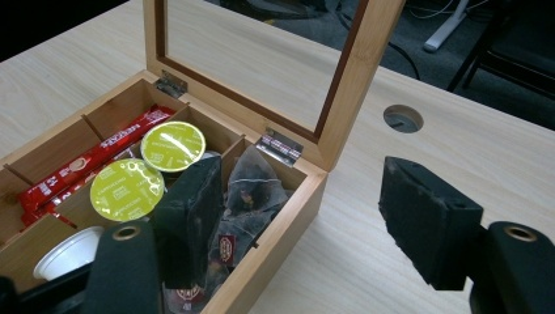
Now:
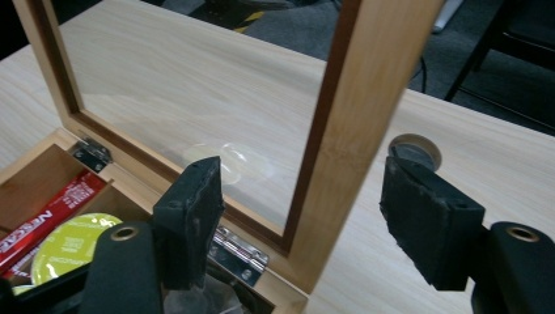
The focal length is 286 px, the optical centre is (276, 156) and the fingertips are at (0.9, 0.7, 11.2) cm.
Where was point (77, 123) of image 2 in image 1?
[162, 64]
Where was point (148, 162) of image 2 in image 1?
[218, 89]
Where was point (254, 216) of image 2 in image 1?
[295, 121]
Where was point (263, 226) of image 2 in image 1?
[301, 127]
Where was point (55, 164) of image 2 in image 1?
[139, 95]
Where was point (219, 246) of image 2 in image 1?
[267, 145]
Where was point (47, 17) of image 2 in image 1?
out of view
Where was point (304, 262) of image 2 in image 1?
[328, 144]
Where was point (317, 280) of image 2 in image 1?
[337, 160]
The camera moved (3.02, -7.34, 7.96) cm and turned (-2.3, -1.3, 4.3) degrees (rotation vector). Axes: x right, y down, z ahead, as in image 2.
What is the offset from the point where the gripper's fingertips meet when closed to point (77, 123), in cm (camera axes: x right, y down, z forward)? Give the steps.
In image 1: (162, 64)
Lens distortion: small
Without the rotation = (162, 64) rotated by (2.3, 1.3, -4.3) degrees = (161, 61)
Shift in x = 161 - 77 = 84 px
Pixels from centre = 161 - 276 = -115 px
Depth = (focal length · move right - pixels from centre · move ahead) / shift = (286 · 3.02 - (-115) · 7.96) / 84 = (863.72 - (-915.4)) / 84 = 1779.12 / 84 = 21.2 cm
Right of the camera ≈ -14.9 cm
Down from the camera ≈ -2.5 cm
From the fingertips = (right, down, depth) - fingertips = (-14.9, -2.5, 21.2) - (0.9, 0.7, 11.2) = (-15.8, -3.2, 10.0) cm
Between the fingers? no
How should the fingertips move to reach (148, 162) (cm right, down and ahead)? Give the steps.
In image 1: (218, 89)
Lens distortion: small
Without the rotation = (218, 89) rotated by (2.3, 1.3, -4.3) degrees = (219, 81)
Shift in y = 81 - 162 = -81 px
Pixels from centre = 81 - 156 = -75 px
Depth = (focal length · move down - pixels from centre · move ahead) / shift = (286 · (-7.34) - (-75) · 7.96) / (-81) = (-2099.24 - (-597)) / (-81) = -1502.24 / (-81) = 18.5 cm
Right of the camera = (x - centre x) · depth / focal length = (148 - 276) · 18.5 / 286 = -8.3 cm
Down from the camera = (y - centre y) · depth / focal length = (162 - 156) · 18.5 / 286 = 0.4 cm
From the fingertips = (right, down, depth) - fingertips = (-8.3, 0.4, 18.5) - (0.9, 0.7, 11.2) = (-9.2, -0.3, 7.3) cm
Between the fingers? no
